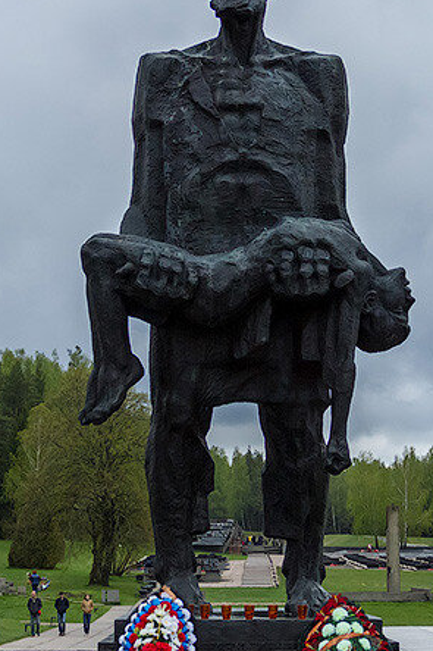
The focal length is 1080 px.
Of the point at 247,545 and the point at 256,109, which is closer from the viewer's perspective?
the point at 256,109

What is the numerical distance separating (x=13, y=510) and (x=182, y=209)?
55216 millimetres

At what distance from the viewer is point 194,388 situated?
7402mm

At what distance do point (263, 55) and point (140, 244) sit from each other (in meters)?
1.88

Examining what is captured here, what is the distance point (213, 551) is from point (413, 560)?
412 inches

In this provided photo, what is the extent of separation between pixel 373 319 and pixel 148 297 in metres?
1.58

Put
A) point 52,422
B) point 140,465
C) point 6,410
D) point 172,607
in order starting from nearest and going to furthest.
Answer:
point 172,607, point 140,465, point 52,422, point 6,410

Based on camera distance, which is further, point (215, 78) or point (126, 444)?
point (126, 444)

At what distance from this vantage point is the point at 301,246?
6.89 metres

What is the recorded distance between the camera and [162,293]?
694 cm

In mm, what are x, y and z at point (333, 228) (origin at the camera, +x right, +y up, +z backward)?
(790, 653, -7211)

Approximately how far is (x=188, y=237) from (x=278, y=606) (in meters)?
2.57

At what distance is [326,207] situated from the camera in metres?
7.77

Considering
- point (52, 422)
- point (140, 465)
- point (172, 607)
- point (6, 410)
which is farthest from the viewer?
point (6, 410)

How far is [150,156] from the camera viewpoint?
25.5 ft

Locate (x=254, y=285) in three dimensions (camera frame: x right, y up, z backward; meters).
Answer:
(0.25, 0.26, -7.01)

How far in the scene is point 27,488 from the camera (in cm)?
4480

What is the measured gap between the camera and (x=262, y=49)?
784cm

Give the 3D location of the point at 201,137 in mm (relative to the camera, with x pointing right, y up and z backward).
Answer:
(-104, 1335, -7591)

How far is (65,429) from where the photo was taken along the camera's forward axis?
133 ft

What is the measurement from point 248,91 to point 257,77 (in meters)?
0.16

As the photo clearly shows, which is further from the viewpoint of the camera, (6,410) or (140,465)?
(6,410)

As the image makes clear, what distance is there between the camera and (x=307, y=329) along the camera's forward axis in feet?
23.7
